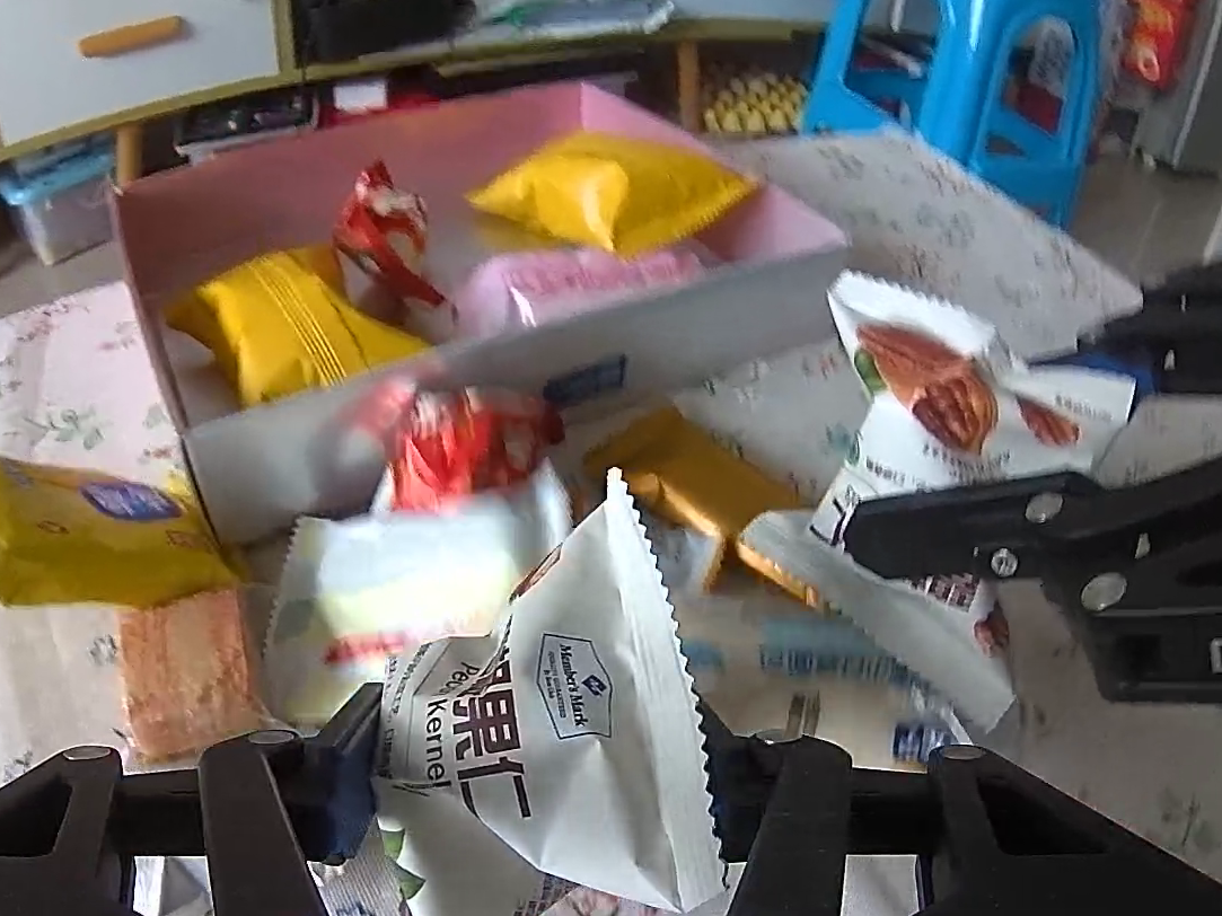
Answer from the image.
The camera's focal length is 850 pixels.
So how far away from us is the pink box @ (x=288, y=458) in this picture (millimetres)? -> Approximately 232 mm.
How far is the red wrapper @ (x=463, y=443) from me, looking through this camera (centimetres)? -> Approximately 22.1 cm.
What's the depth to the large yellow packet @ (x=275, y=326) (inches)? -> Approximately 9.8 in.
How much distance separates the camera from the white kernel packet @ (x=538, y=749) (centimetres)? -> Approximately 11.5 cm.
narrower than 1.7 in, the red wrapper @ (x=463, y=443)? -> Yes.
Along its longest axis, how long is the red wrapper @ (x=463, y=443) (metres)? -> Approximately 0.043 m.
